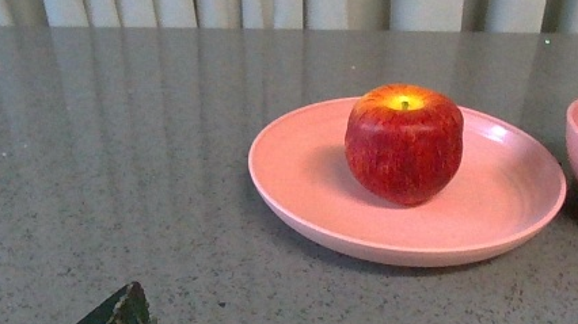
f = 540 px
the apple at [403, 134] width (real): 70 mm
